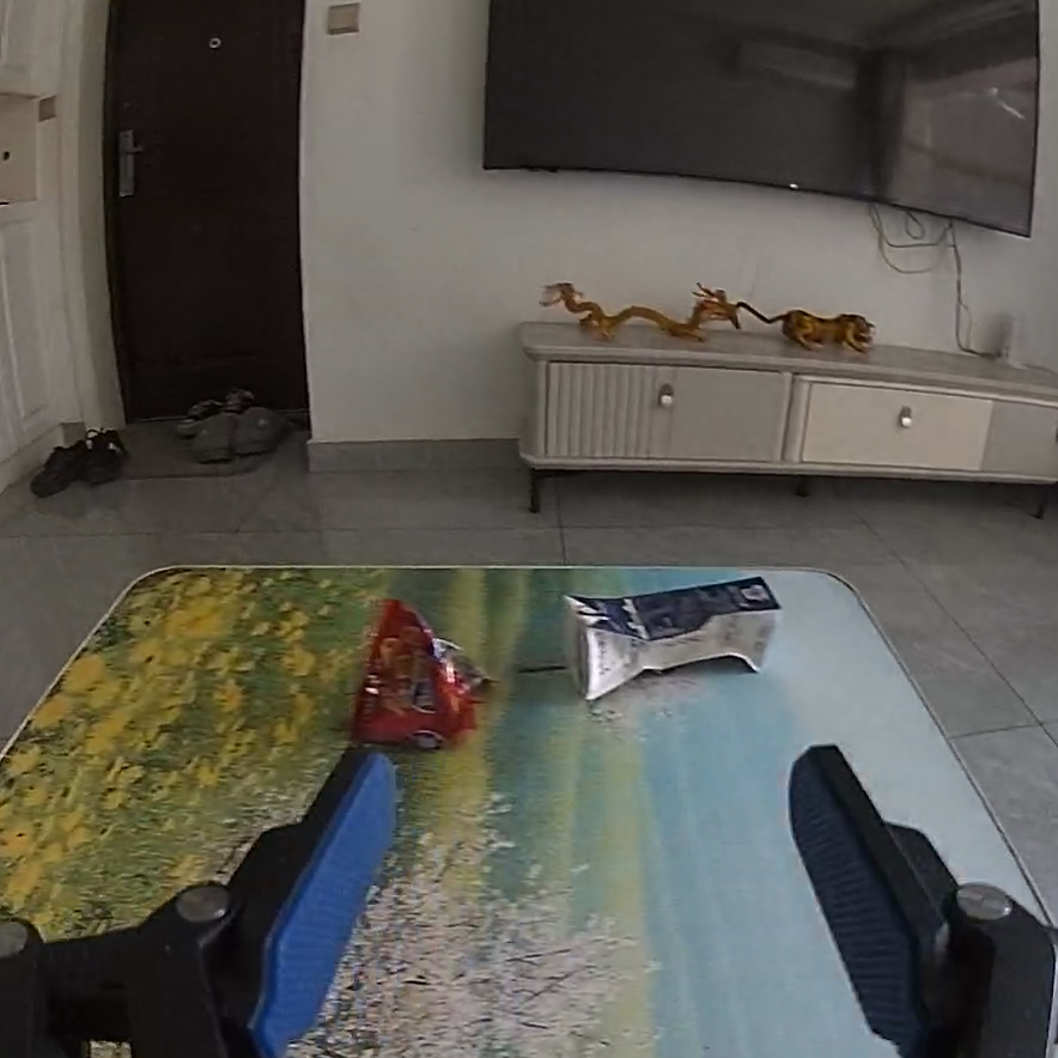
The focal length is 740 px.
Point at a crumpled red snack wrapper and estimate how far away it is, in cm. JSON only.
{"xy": [417, 678], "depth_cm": 38.5}
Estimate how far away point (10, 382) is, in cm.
181.6
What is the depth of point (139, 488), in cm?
186.5
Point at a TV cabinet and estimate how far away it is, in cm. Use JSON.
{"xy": [820, 415], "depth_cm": 170.8}
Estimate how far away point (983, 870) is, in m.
0.308
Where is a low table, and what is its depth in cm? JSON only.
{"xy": [482, 953], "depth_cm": 27.4}
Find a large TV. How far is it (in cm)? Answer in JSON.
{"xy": [758, 32], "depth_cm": 145.5}
